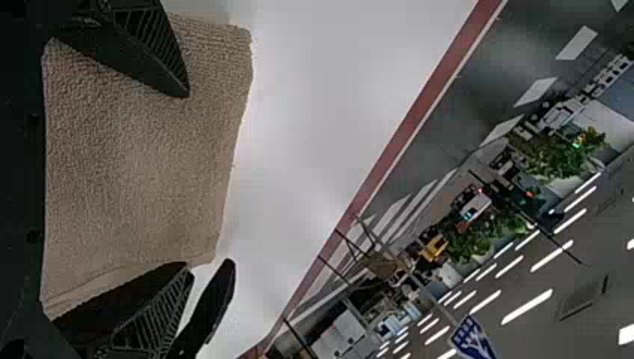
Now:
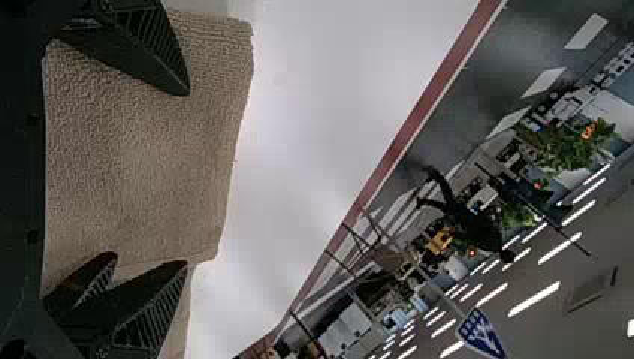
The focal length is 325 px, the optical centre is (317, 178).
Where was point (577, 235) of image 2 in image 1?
[569, 243]
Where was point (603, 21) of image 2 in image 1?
[592, 33]
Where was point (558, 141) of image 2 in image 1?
[550, 149]
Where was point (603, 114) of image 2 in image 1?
[594, 123]
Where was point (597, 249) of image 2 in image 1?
[589, 256]
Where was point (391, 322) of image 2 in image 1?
[384, 329]
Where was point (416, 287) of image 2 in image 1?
[410, 294]
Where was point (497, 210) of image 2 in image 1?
[490, 217]
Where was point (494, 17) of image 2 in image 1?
[486, 28]
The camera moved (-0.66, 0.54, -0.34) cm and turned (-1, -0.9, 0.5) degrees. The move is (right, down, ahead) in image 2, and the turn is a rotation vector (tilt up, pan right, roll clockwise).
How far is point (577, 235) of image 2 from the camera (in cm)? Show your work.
In image 1: (569, 243)
Lens distortion: small
With the camera's turn undone = (569, 243) rotated by (1, 0.9, -0.5) degrees = (577, 236)
Shift in y = 236 − 235 = 1 px, too small to triangulate
Depth by eye ≈ 683.3 cm
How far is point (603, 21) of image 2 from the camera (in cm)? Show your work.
In image 1: (592, 33)
Lens distortion: small
With the camera's turn undone = (592, 33) rotated by (1, 0.9, -0.5) degrees = (602, 22)
Shift in x = 602 − 603 = -1 px, too small to triangulate
Depth by eye ≈ 539.7 cm
